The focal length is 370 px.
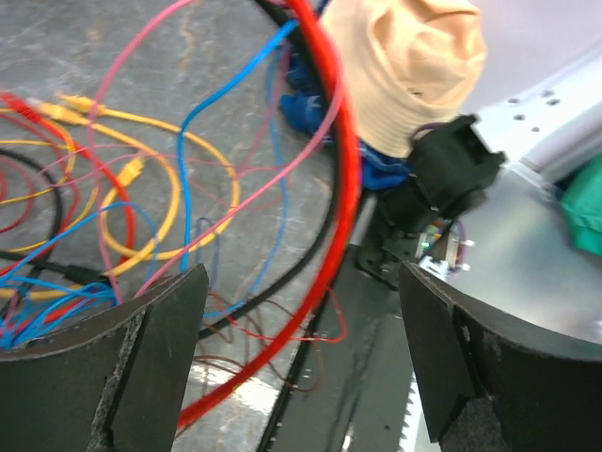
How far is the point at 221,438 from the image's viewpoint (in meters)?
0.284

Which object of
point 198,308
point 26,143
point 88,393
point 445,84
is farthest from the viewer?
point 445,84

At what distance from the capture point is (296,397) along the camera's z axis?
319 mm

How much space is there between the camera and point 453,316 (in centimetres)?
9.4

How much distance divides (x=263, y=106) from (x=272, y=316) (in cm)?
27.5

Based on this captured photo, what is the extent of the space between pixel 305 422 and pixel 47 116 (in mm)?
372

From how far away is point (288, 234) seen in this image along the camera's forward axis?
0.398 m

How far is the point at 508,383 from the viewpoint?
6.8 centimetres

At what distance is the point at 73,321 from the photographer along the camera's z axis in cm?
26.9

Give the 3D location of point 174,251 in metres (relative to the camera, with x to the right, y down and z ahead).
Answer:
(-0.121, 0.023, 0.338)

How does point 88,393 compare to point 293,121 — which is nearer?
point 88,393

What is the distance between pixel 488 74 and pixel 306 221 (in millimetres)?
422

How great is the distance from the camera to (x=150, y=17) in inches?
18.68

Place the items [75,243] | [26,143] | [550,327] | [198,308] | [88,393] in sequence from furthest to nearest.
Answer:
[550,327], [26,143], [75,243], [198,308], [88,393]

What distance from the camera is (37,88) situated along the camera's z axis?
0.364 m

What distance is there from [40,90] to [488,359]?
0.449 m

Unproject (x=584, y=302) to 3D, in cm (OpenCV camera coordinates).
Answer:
(41.7, 11.3, 54.6)

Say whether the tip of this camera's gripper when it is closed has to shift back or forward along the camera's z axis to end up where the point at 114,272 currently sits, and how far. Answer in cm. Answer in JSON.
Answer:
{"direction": "forward", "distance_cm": 13.8}

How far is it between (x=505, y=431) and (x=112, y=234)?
0.332 meters

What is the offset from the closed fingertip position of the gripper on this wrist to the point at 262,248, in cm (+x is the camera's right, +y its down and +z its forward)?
(-4.3, 0.3, 22.9)

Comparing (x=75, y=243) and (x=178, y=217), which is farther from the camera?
(x=178, y=217)

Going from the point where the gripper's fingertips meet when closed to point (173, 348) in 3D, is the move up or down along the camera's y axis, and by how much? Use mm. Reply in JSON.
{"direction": "down", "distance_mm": 18}

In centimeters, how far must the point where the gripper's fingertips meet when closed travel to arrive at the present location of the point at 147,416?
7.5

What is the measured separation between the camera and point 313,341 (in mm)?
351

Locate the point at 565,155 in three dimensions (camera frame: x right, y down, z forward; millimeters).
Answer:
(446, -123, 626)

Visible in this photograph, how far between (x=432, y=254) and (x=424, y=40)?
0.263 metres

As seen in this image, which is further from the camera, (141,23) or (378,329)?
(141,23)
